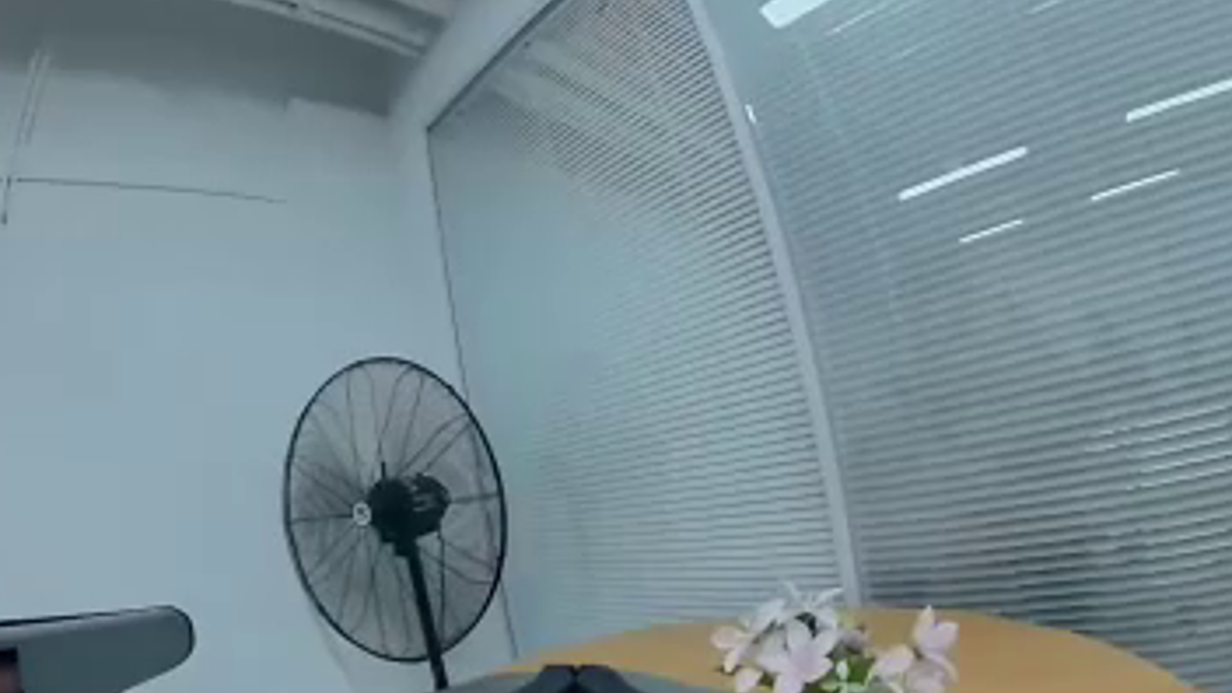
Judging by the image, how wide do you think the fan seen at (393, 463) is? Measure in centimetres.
I'd estimate 61.2 centimetres.

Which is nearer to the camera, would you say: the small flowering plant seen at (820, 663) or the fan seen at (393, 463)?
The small flowering plant is the nearer one.

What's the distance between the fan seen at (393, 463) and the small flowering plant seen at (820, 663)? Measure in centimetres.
115.8 centimetres

